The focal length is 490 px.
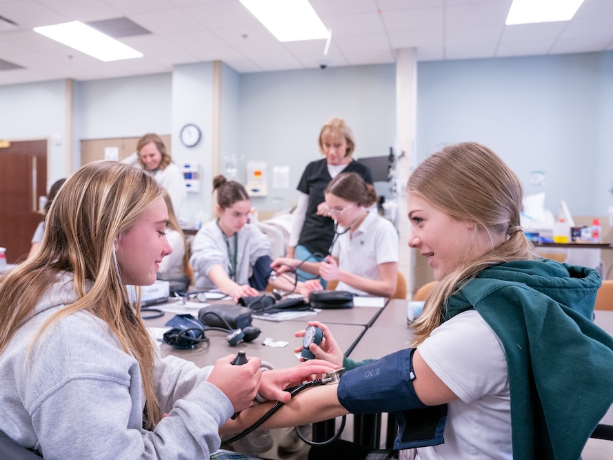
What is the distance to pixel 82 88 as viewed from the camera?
6.85m

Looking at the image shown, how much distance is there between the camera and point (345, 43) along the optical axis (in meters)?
5.18

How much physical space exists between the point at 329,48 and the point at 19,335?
5.16 metres

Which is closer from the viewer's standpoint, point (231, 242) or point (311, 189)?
point (231, 242)

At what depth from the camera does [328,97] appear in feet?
20.1

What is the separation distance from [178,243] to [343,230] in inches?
35.1

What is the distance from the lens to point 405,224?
555cm

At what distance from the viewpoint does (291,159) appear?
6.30 meters

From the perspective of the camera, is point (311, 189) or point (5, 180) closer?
point (311, 189)

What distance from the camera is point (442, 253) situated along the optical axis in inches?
39.1

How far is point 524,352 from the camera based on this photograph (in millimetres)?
770

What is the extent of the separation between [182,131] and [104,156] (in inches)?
58.5

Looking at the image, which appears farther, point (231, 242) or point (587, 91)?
point (587, 91)

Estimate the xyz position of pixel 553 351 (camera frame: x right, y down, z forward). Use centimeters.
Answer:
(37, 18, 76)

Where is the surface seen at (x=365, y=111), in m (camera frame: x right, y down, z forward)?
(0.71, -1.44, 6.00)

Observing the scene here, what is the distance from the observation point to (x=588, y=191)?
17.9 feet

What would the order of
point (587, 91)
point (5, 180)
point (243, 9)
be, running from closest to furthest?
point (243, 9)
point (587, 91)
point (5, 180)

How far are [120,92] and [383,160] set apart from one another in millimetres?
3780

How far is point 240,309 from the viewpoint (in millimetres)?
1612

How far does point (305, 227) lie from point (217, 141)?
2.98m

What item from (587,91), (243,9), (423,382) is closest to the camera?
(423,382)

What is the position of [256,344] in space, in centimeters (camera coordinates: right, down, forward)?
(-14, 33, 143)

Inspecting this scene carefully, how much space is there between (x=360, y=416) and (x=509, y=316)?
0.81m
